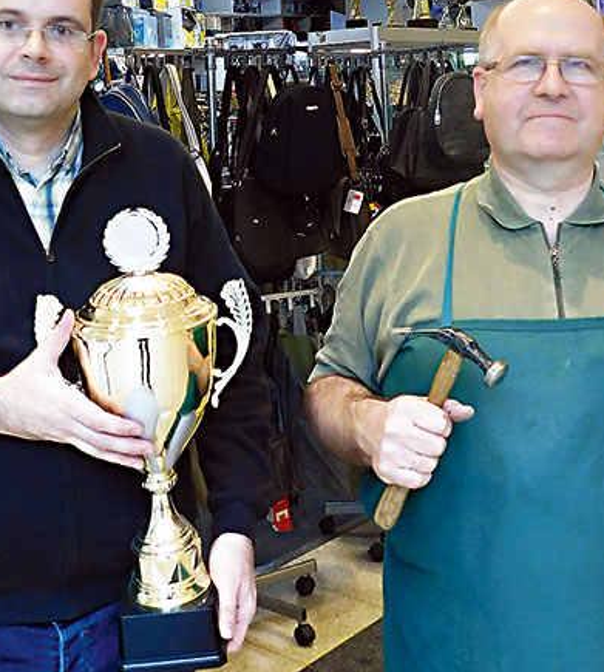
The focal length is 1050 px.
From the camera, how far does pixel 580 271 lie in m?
1.43

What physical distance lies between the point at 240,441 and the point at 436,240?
1.30 ft

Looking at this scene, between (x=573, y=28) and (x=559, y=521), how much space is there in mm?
661

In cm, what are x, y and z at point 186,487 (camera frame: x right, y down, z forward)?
(-29, 38, 273)

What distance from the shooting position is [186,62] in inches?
137

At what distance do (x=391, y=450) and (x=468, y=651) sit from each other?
1.13ft

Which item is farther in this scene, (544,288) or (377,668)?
(377,668)

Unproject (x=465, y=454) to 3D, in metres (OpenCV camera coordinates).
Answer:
(0.21, 0.15, 1.40)

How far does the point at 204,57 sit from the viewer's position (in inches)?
142

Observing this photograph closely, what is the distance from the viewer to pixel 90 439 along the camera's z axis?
3.78ft

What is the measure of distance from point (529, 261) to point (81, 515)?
68 cm

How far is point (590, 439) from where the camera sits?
4.47 feet

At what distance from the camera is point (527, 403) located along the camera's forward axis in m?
1.37

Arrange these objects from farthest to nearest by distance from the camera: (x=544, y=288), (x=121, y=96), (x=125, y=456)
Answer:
(x=121, y=96) > (x=544, y=288) > (x=125, y=456)

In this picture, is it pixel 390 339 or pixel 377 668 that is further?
pixel 377 668

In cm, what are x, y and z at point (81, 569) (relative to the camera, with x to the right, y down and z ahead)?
(-28, 29, 137)

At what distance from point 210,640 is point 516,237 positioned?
2.17 feet

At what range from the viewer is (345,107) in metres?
3.70

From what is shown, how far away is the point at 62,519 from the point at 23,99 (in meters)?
0.52

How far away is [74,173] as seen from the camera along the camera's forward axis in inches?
54.0

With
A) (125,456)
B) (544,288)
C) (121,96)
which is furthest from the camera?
(121,96)

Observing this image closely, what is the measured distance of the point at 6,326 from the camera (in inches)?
51.4
